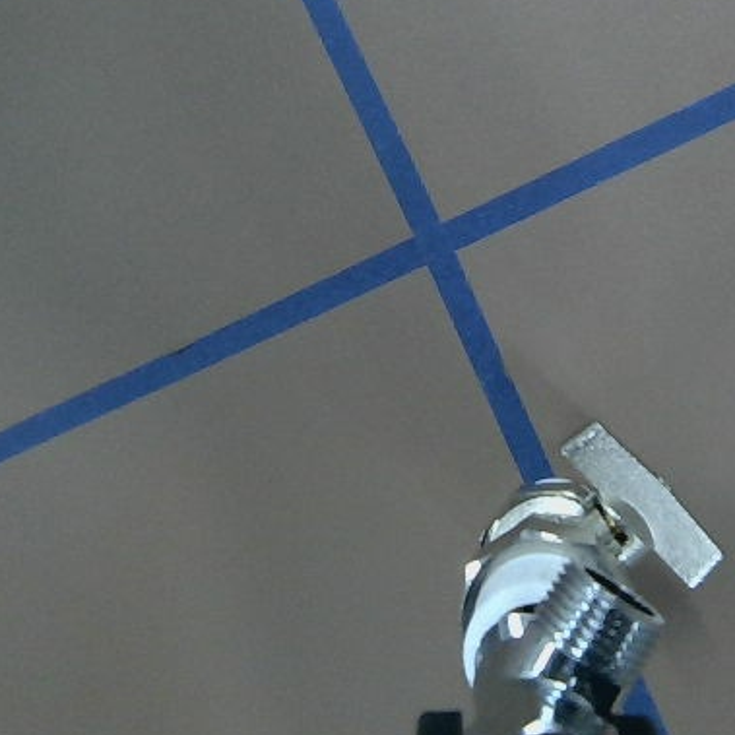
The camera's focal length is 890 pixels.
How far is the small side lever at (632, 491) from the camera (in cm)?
22.5
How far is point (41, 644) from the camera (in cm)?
31.7
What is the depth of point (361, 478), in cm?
29.6
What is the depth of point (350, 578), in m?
0.298
